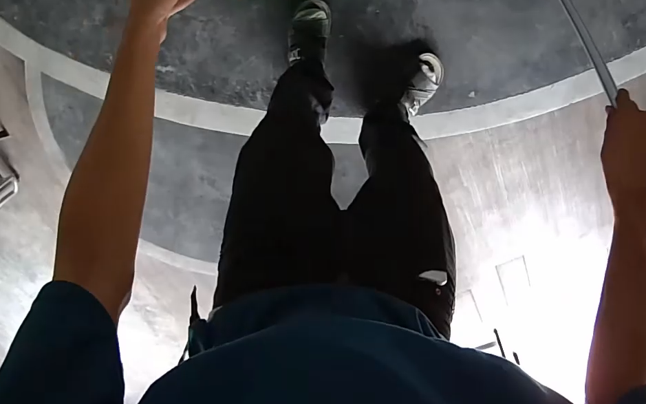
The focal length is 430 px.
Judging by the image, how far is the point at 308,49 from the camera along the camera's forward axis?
1.10m

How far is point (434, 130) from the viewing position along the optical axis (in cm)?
128.5

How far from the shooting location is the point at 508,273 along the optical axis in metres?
2.01

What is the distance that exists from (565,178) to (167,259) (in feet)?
6.20

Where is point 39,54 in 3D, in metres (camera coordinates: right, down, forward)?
(-1.043, -0.526, 1.228)

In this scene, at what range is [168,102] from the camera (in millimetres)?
1277

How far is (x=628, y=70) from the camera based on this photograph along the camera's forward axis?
1.05 metres

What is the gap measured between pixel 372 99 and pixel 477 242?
107.2cm

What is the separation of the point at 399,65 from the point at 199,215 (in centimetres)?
107.0

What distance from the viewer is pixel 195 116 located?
1.29 metres

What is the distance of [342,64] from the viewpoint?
3.676 feet

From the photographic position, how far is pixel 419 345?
1.026 feet

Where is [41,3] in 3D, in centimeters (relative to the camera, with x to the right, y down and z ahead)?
(-94.9, -65.1, 107.2)

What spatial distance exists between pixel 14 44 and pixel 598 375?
1841mm

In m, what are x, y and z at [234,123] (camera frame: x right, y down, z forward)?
(-0.273, -0.240, 1.280)

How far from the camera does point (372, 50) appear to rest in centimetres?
111.8
